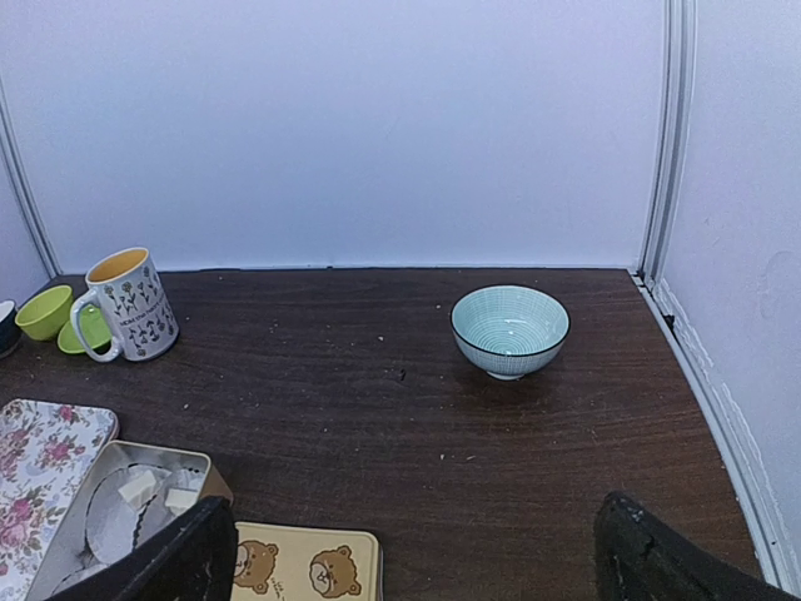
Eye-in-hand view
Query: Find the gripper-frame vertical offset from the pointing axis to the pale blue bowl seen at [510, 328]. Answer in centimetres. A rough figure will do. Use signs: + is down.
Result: 11
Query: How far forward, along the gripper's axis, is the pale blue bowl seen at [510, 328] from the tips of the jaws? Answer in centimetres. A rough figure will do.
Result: 31
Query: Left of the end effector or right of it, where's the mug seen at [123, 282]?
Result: left
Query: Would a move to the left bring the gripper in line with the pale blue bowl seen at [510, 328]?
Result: No.
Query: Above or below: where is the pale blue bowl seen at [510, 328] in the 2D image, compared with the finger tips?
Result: Above.
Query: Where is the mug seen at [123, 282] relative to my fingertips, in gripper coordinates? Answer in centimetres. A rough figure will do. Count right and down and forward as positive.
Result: -32, 6, 31
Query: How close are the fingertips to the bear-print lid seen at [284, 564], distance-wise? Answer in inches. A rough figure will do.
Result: 8
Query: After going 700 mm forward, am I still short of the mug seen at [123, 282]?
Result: No.
